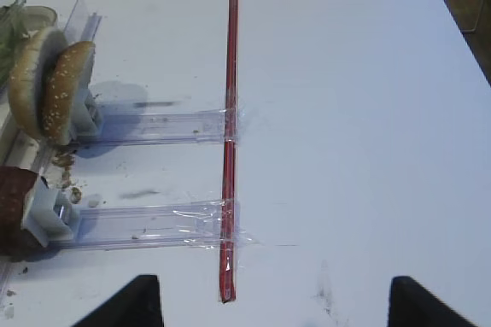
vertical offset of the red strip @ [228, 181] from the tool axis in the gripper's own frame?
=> 0.049 m down
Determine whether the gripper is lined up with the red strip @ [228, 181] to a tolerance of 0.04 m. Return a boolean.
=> false
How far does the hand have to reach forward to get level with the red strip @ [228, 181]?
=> approximately 0.239 m
